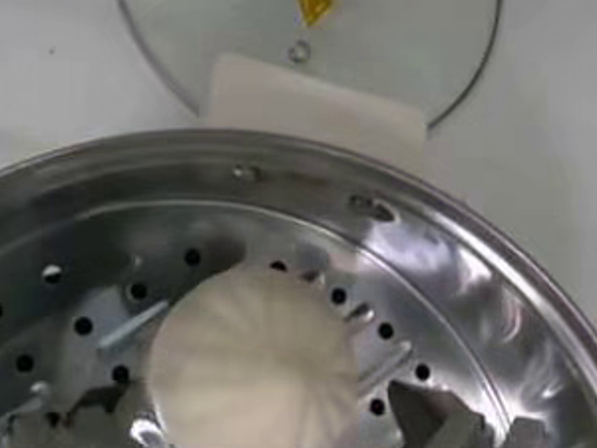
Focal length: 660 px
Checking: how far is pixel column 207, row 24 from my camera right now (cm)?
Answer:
~44.2 cm
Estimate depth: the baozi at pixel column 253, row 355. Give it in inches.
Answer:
~8.5 in
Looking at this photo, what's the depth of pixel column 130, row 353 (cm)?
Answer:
~24.5 cm
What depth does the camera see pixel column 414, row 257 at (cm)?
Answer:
~25.5 cm
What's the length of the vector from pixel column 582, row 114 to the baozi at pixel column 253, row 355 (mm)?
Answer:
~393 mm
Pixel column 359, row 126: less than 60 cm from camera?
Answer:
yes
